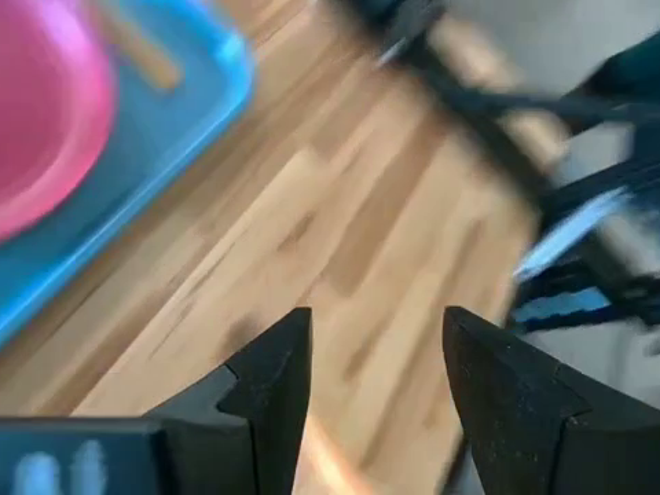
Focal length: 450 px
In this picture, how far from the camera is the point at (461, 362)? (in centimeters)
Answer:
approx. 9.3 centimetres
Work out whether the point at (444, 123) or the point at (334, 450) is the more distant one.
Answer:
the point at (444, 123)
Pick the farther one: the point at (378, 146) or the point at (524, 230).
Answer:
the point at (524, 230)
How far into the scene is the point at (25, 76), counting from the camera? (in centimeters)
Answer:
approx. 33.4 centimetres
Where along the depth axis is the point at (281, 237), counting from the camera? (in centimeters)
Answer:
approx. 42.3 centimetres
